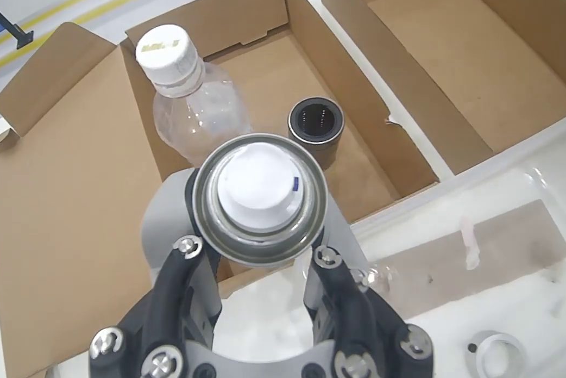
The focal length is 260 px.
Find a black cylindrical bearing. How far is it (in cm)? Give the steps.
Position in the image: (316, 121)
Edges: (296, 103), (337, 144)
Apparent size = sqrt((337 - 296)^2 + (144 - 103)^2) = 58 px
True size ≈ 5.5 cm
Distance = focal length * true size / apparent size = 260 * 5.5 / 58 = 24.7 cm
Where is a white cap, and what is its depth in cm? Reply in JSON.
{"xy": [259, 204], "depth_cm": 8.4}
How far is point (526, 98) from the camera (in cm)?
28.6
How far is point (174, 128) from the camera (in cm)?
17.0
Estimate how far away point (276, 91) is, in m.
0.34
